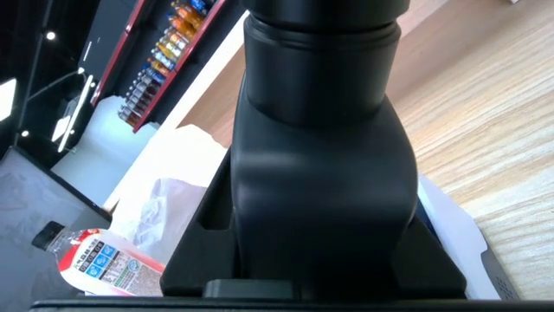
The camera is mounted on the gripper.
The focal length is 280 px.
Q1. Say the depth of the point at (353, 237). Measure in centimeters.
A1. ~6 cm

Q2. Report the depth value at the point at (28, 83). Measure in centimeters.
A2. ~372 cm

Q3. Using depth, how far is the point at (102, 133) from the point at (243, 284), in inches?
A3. ~201 in

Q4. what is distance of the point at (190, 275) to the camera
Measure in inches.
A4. ~3 in

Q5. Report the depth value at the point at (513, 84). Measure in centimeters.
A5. ~21 cm

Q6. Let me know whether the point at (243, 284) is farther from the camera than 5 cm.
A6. Yep

